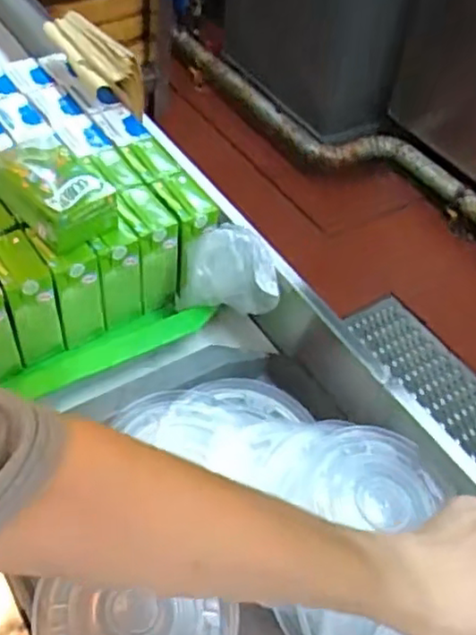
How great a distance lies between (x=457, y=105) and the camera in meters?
1.83

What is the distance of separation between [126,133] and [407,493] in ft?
1.46

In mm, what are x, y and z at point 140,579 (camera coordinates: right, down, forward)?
(-46, 122, 311)

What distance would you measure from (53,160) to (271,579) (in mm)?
410

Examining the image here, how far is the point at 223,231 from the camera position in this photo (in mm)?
600

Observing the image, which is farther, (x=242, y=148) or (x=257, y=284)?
(x=242, y=148)

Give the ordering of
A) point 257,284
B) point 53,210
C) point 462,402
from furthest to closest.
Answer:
point 462,402, point 257,284, point 53,210

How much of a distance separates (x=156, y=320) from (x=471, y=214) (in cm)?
136.5

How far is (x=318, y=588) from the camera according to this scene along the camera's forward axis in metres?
0.33

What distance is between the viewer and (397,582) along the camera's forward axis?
339mm

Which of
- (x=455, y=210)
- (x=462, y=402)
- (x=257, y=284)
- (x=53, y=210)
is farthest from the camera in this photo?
(x=455, y=210)

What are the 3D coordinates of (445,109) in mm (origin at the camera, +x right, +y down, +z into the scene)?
(556, -559, 1841)

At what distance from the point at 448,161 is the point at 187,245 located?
4.669 feet

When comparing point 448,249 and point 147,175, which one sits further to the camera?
point 448,249

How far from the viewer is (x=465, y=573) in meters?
0.36

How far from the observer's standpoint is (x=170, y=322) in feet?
2.00

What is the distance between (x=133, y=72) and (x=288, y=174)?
1.29 m

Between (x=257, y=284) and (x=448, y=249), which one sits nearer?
(x=257, y=284)

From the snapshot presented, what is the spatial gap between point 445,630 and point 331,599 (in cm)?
6.4

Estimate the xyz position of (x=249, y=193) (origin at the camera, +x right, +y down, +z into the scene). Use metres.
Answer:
(0.032, -0.364, 1.966)

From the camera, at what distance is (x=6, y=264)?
54.2cm

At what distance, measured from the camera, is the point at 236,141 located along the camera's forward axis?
1.94m

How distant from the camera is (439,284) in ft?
6.10
